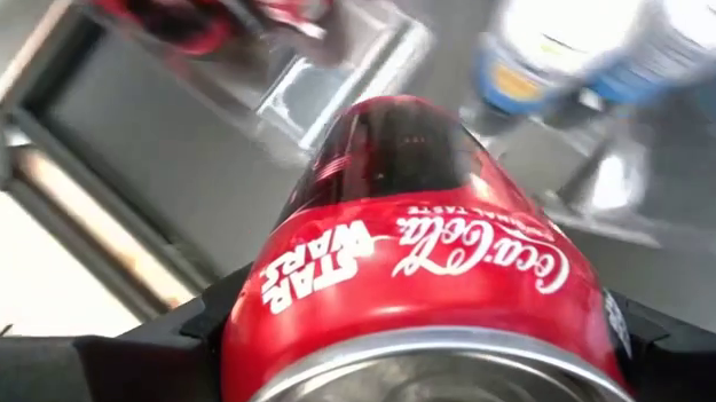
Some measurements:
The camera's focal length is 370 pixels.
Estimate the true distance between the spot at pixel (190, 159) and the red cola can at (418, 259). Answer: Somewhere around 32.6 centimetres.
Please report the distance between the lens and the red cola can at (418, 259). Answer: 5.6 centimetres.
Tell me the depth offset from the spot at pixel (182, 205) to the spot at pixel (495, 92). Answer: Depth difference is -6.8 centimetres.
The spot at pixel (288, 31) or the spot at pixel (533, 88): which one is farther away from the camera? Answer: The spot at pixel (288, 31), by depth.
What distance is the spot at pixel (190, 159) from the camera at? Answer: The depth is 33.7 centimetres.
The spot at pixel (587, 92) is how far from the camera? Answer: The spot at pixel (587, 92) sits about 28.0 centimetres away.
